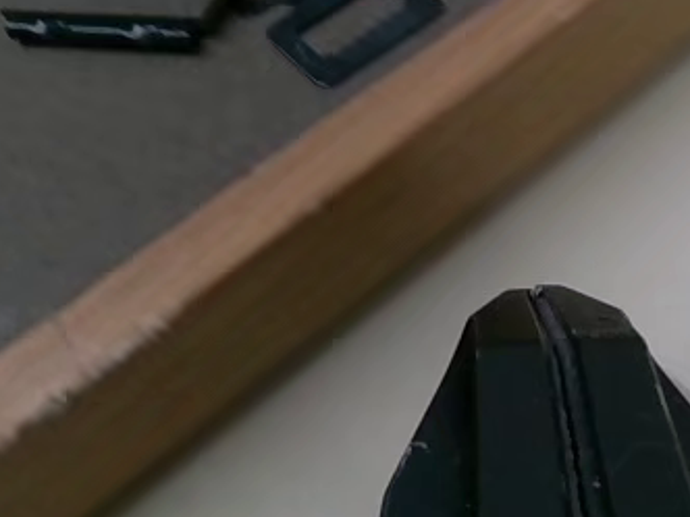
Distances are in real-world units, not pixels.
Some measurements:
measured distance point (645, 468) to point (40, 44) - 10.4 centimeters
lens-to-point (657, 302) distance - 10.8 centimeters
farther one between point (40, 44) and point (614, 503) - Point (40, 44)
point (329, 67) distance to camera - 10.9 centimeters
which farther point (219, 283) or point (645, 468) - Point (219, 283)
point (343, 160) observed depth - 9.7 centimeters
